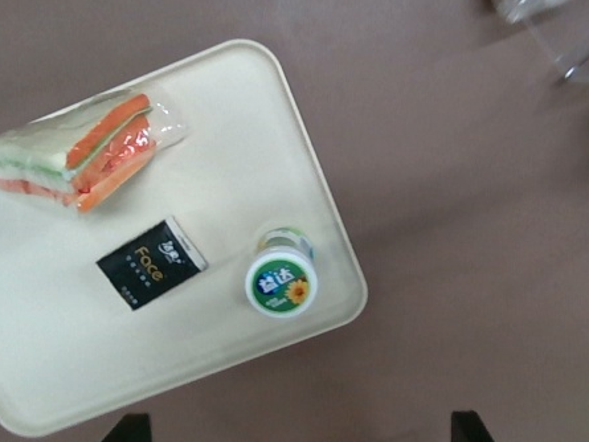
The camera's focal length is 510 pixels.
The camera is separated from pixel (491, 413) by 0.504 m.
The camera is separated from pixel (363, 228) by 0.461 m.
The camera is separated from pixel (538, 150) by 0.438 m.
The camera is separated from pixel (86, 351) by 0.497 m.
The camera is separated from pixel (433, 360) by 0.491 m.
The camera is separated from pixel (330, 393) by 0.503 m.
